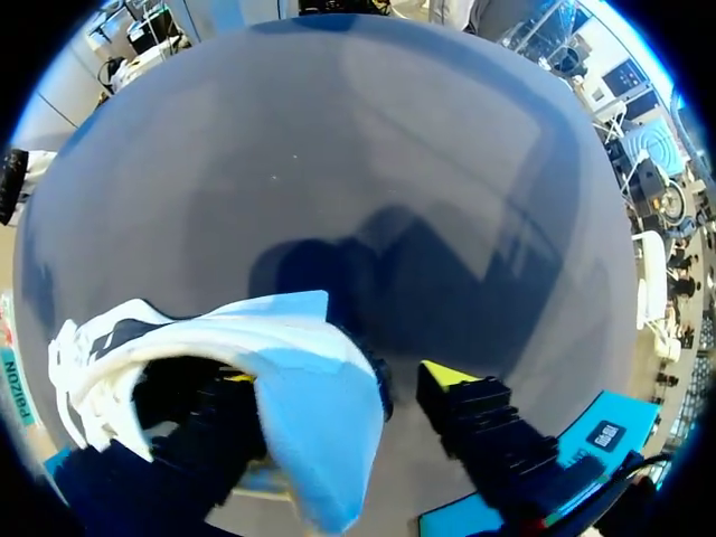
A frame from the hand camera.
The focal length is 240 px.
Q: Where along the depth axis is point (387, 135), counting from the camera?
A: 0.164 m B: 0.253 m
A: A
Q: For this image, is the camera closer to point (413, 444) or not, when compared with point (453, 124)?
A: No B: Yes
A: B
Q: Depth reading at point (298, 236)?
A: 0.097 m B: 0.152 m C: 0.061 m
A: B
